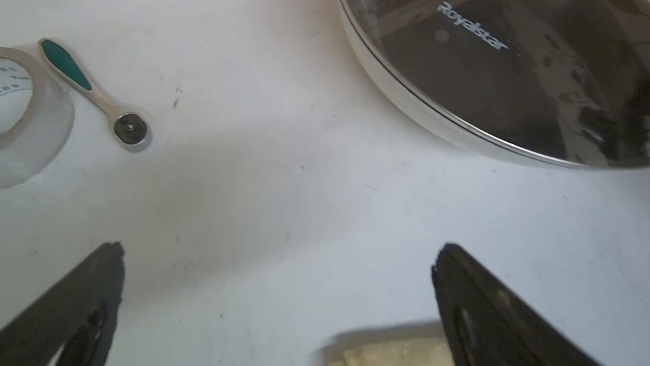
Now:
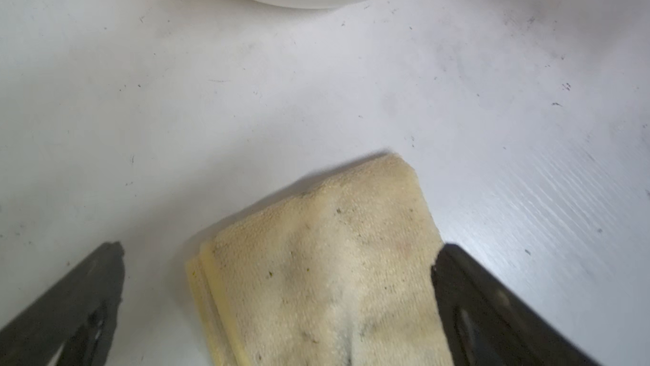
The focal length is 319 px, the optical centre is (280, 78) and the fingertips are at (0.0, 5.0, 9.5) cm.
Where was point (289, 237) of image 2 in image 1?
out of view
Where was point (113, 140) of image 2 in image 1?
[274, 211]
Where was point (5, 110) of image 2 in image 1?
[196, 151]
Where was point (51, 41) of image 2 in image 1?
[239, 104]
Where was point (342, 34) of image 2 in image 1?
[493, 179]
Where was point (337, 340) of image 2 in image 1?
out of view
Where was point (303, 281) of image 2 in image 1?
out of view
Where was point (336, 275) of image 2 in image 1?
out of view
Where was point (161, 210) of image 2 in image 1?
[306, 297]
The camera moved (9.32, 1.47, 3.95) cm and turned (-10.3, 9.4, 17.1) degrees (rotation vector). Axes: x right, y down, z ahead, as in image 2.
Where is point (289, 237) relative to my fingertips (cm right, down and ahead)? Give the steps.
Match in image 1: out of view, so can't triangulate
Depth ≈ 18.9 cm
Right of the camera ≈ 0.5 cm
Down from the camera ≈ 8.8 cm
From the fingertips = (right, down, depth) - fingertips = (0.5, 8.8, 18.9) - (0.0, 5.0, 9.5) = (0.5, 3.8, 9.4) cm
If I closed now, would that point be between the fingertips? no
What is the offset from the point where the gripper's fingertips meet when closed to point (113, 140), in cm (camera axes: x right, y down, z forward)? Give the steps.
Match in image 1: (274, 211)
Lens distortion: small
With the camera's turn undone = (274, 211) rotated by (10.3, -9.4, -17.1) degrees = (253, 153)
Disparity in x = 253 - 113 = 140 px
Pixels from centre = 253 - 280 = -27 px
Depth = (focal length × move right - pixels from centre × move ahead) / disparity = (319 × 9.32 - (-27) × 3.95) / 140 = (2973.08 - (-106.65)) / 140 = 3079.73 / 140 = 22.0 cm
Right of the camera ≈ -11.6 cm
Down from the camera ≈ 4.0 cm
From the fingertips = (right, down, depth) - fingertips = (-11.6, 4.0, 22.0) - (0.0, 5.0, 9.5) = (-11.6, -1.0, 12.5) cm
If I closed now, would that point be between the fingertips? no
